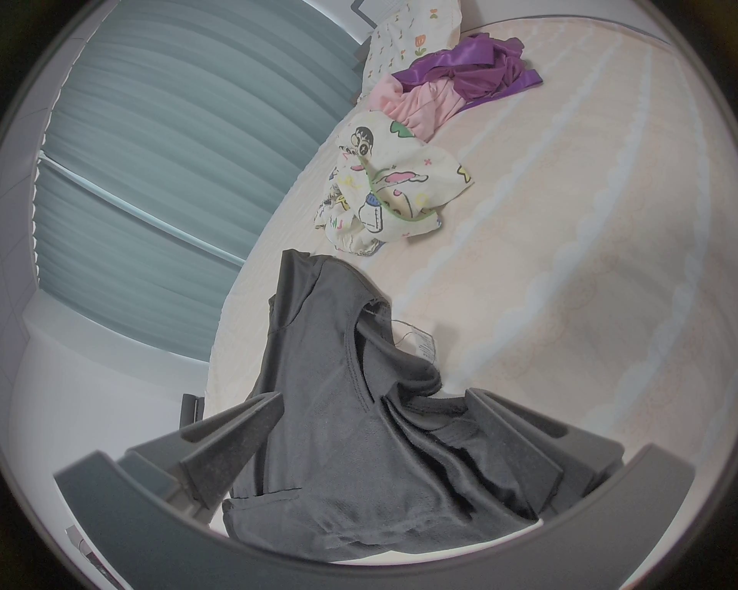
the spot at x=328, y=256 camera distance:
10.9 in
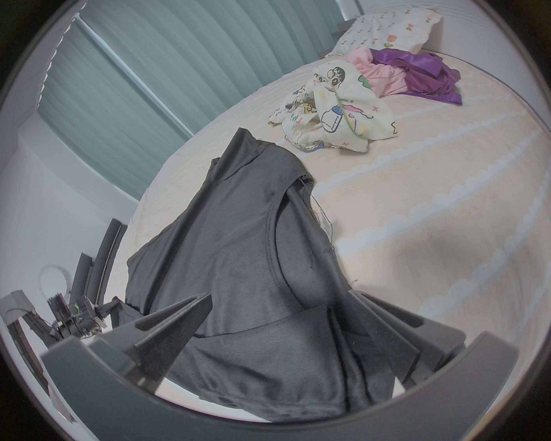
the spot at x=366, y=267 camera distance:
4.4 in
